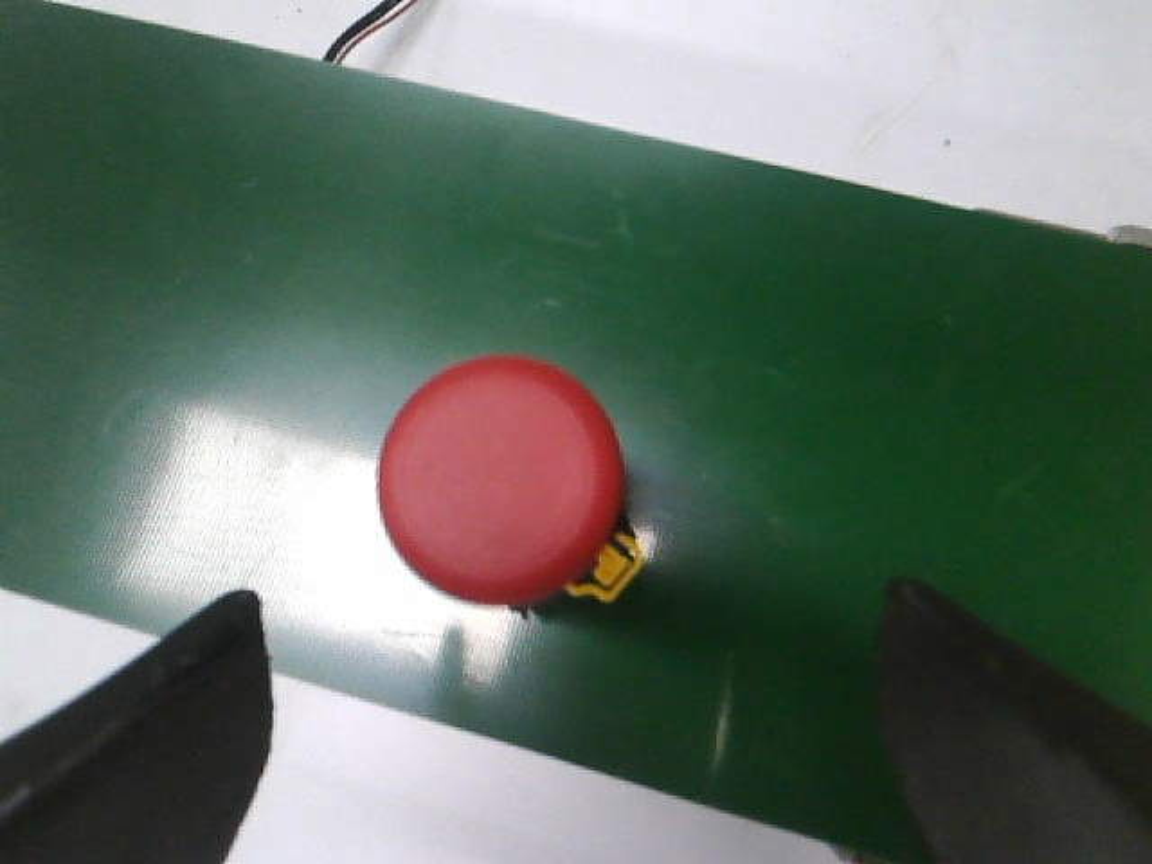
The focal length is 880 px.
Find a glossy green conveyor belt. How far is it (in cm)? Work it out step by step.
Pixel: (861, 387)
Opposite edges: (491, 734), (626, 135)
Span in the image = √((626 - 491)² + (734 - 135)²) = 614 px
Actual span ≈ 14.7 cm
Distance from the camera = focal length × actual span / span in the image = 880 × 14.7 / 614 = 21.1 cm
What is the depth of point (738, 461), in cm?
20.6
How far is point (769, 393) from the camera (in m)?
0.209
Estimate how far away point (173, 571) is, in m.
0.208
